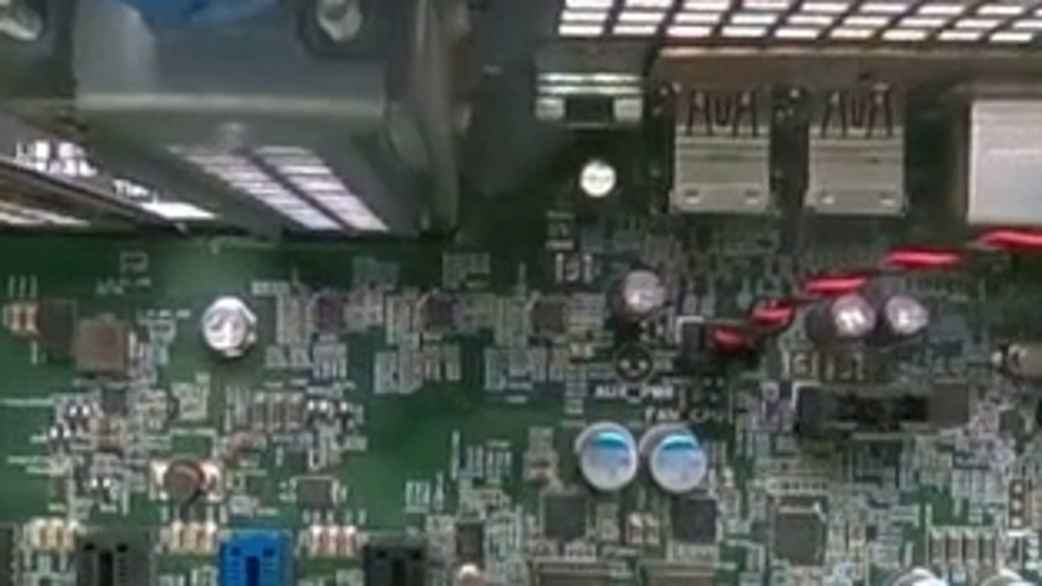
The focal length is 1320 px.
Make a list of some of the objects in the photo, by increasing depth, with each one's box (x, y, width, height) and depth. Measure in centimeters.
cylindrical capacitor: [639, 423, 70, 73], 18.3 cm
cylindrical capacitor: [576, 423, 63, 70], 18.4 cm

